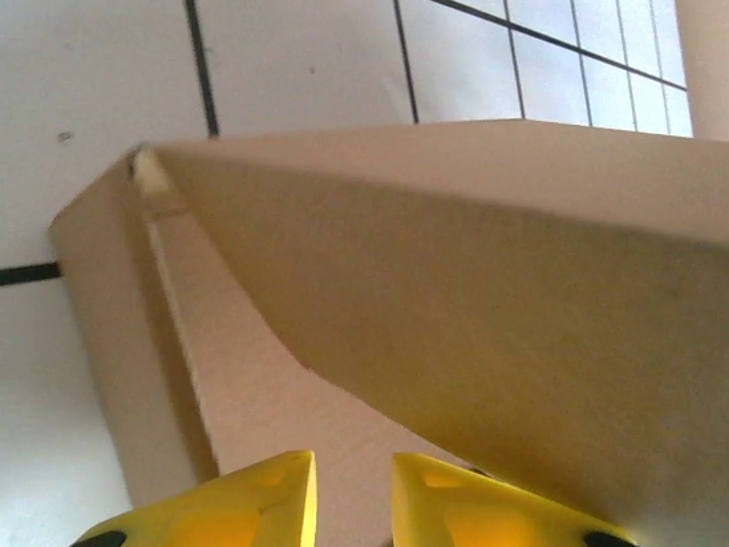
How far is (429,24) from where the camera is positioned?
239 millimetres

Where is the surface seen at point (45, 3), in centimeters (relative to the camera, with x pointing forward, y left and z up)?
(12.3, 7.6, 6.5)

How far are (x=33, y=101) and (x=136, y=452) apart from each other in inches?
3.40

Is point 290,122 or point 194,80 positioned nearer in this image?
point 194,80

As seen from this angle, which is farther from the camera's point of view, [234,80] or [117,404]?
[234,80]

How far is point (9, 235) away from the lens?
0.371 ft

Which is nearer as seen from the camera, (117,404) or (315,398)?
(117,404)

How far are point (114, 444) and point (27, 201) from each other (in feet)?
0.200

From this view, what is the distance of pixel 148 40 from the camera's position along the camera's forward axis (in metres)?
0.141

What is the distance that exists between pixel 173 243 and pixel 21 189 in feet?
0.127

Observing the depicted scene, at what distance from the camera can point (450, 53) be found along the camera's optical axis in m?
0.249

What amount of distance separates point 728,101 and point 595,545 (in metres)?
0.675

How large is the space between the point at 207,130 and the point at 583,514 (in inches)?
5.26

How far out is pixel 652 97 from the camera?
484 millimetres

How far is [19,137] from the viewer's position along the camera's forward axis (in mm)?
116

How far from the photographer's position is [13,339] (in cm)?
11.1

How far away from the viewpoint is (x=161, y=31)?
0.144 meters

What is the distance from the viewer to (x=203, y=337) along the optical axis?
0.148m

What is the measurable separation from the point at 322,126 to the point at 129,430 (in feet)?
0.382

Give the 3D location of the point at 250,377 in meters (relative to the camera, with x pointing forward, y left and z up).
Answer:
(0.159, 0.035, -0.032)

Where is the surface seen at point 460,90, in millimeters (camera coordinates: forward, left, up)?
(252, -45, 86)

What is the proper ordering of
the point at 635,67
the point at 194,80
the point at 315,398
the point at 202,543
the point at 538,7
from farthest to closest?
the point at 635,67
the point at 538,7
the point at 315,398
the point at 194,80
the point at 202,543

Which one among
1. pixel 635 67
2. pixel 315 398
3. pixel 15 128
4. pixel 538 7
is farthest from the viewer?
pixel 635 67
